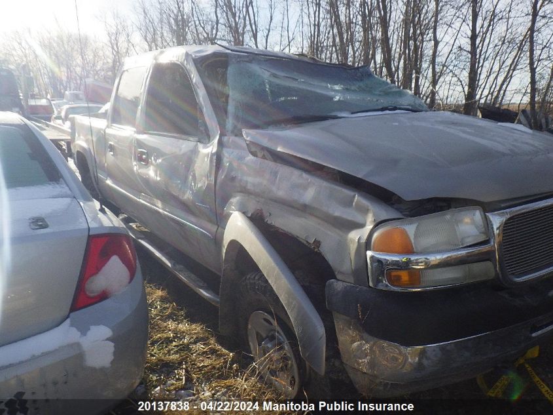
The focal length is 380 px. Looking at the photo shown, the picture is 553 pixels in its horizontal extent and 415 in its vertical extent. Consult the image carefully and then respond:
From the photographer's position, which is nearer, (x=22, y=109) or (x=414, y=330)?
(x=414, y=330)

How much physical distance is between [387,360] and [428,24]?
8901mm

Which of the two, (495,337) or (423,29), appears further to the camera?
(423,29)

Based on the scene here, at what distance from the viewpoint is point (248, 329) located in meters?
2.21

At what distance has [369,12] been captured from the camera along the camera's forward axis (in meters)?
8.43

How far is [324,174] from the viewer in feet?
5.66

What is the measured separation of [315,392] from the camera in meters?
1.76

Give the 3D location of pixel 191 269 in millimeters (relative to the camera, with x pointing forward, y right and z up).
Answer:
(3361, -743, -543)

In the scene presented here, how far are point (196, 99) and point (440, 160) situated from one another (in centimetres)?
176

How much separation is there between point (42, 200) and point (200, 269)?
1725mm

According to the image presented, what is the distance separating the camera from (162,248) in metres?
3.71

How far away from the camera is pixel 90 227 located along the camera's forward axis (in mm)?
1656

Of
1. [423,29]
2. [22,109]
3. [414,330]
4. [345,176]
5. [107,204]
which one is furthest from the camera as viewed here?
[22,109]

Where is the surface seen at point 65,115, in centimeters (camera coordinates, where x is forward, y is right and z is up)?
(1520, -835, 362)

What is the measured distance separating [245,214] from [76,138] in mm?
4172

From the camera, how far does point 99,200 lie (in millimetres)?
5109

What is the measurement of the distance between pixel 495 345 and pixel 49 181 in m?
2.20

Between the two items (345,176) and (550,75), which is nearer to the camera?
(345,176)

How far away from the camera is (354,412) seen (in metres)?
1.80

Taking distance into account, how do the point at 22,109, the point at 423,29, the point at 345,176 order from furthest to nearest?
the point at 22,109 → the point at 423,29 → the point at 345,176

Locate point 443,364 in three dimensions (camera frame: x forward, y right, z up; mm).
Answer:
(1396, 606, -570)

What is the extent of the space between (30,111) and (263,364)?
25837 mm

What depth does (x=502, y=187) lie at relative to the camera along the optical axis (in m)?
1.53
